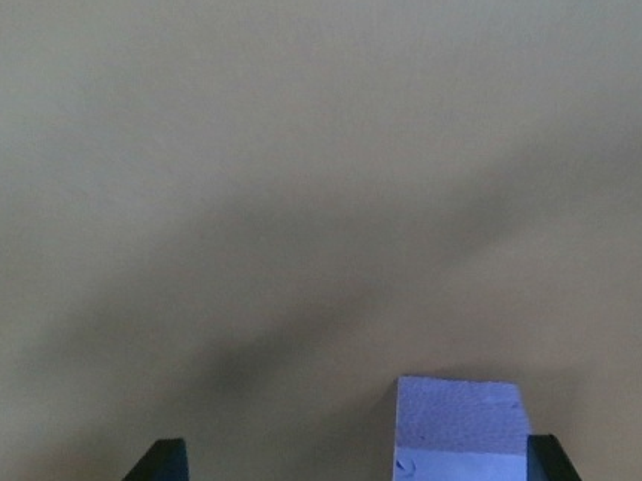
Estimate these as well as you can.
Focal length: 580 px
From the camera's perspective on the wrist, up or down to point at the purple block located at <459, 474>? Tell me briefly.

Move down in the image.

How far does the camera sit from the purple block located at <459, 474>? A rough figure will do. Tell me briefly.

Depth: 0.23 m.

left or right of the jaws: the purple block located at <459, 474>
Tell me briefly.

My answer: right.

